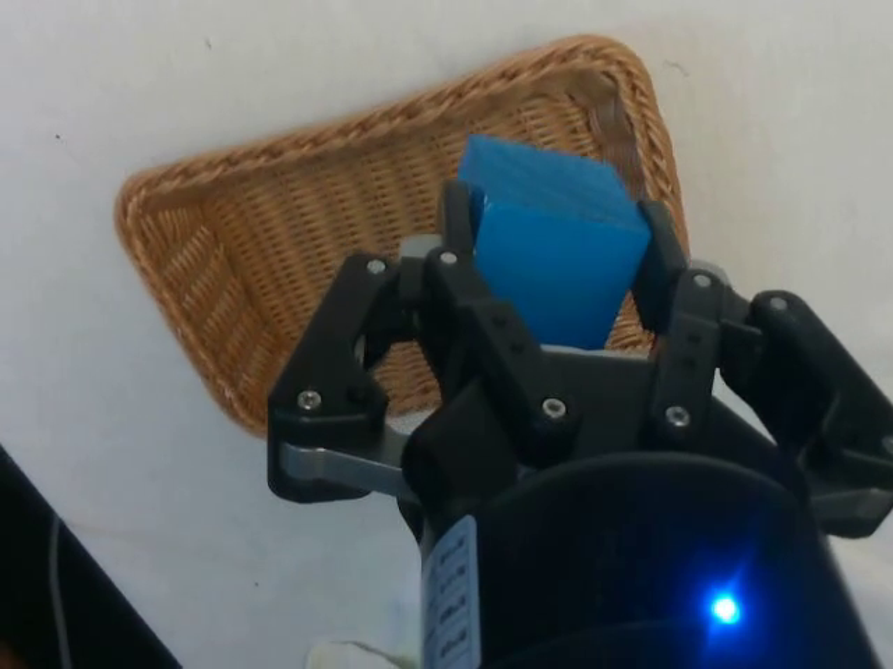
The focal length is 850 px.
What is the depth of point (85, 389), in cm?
61.9
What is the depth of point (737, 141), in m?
0.487
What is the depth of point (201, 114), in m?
0.495
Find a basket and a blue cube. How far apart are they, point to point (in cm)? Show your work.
Basket: pixel (265, 251), depth ≈ 52.7 cm
Blue cube: pixel (554, 240), depth ≈ 20.1 cm
Offset in the image plane ≈ 14.3 cm
Depth offset = 52.7 - 20.1 = 32.6 cm
Distance = √(offset in the image plane² + depth offset²) = √(14.3² + 32.6²) = 35.6 cm
